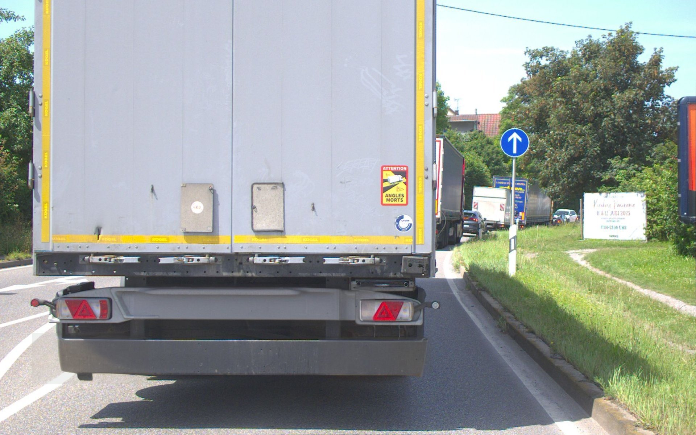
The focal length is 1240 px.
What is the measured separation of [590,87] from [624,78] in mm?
1534

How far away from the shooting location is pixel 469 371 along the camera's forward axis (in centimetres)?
1100

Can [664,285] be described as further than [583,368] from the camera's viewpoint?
Yes

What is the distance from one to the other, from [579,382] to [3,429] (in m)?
4.24

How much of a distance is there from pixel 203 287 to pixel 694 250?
29.0m

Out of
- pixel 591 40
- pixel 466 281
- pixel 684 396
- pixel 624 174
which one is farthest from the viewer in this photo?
pixel 591 40

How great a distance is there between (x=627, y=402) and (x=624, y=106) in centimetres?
4350

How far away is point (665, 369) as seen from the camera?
31.3ft

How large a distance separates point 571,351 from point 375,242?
143 inches

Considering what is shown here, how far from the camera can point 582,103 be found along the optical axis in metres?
51.6

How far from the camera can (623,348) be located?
35.1 ft

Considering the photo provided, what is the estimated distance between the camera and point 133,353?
799 centimetres

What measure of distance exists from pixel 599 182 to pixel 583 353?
41.6m

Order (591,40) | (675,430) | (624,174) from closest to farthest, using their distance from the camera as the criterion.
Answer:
1. (675,430)
2. (624,174)
3. (591,40)

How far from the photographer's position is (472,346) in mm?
12838

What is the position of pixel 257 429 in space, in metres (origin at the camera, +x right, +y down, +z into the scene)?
(-0.57, 1.40, 8.08)

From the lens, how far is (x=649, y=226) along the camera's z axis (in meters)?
45.7

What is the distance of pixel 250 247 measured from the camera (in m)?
7.71

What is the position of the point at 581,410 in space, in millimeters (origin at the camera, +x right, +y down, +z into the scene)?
(1700, 1409, 8936)

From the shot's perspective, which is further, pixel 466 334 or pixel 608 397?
pixel 466 334

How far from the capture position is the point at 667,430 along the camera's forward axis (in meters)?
7.23

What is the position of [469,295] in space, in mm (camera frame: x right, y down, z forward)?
(1982, 1320, 19879)
